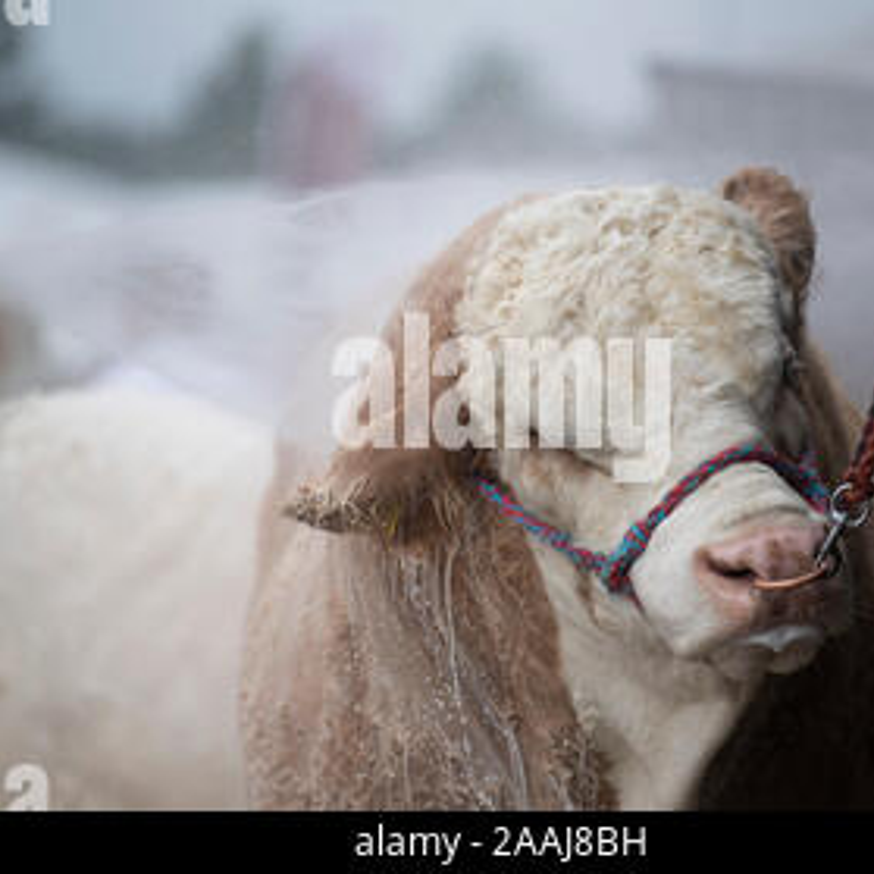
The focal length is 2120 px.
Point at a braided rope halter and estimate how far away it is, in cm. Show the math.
Position in the image: (671, 499)
Edges: (509, 518), (828, 499)
Size in pixels = √((828 - 509)² + (518 - 499)²) = 320 px
True size ≈ 36.5 cm
Depth = focal length × true size / size in pixels = 2120 × 36.5 / 320 = 241.8 cm
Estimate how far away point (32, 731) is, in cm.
309.3
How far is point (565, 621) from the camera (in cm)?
260.5
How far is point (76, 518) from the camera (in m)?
3.082
